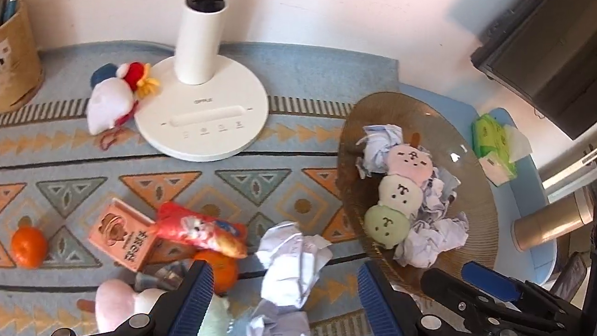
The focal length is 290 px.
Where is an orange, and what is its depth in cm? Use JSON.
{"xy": [225, 270], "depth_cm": 22.5}
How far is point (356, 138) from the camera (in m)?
0.315
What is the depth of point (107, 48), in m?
0.293
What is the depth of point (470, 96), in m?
0.555
